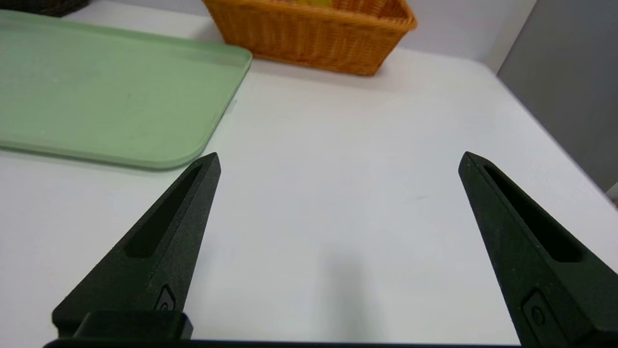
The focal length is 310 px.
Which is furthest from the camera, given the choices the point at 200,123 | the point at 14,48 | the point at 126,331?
the point at 14,48

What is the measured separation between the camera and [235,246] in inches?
8.43

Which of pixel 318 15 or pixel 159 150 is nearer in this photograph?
pixel 159 150

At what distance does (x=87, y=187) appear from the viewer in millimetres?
235

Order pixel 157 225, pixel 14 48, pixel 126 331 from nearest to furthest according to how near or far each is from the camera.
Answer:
1. pixel 126 331
2. pixel 157 225
3. pixel 14 48

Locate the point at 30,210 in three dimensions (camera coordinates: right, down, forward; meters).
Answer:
(-0.193, 0.023, 0.213)

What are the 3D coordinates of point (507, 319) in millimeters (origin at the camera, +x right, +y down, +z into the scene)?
(127, 92, 200)

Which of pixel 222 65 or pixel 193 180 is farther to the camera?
pixel 222 65

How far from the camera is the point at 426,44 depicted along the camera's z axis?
579 millimetres

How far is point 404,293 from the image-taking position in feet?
0.672

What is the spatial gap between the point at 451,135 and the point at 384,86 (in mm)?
128

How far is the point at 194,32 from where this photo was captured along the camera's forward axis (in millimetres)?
505

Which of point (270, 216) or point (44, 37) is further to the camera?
point (44, 37)

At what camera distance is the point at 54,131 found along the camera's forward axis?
0.274 m

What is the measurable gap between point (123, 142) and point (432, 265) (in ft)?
0.905

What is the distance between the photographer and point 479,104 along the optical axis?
1.474 ft

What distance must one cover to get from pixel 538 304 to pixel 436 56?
59.3cm

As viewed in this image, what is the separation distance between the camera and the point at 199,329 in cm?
17.1

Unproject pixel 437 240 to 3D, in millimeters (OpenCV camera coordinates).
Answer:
(98, 50, 243)

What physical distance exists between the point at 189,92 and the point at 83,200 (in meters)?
0.176

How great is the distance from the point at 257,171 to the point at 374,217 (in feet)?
0.351

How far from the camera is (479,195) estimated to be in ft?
0.340

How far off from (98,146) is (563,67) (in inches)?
30.42
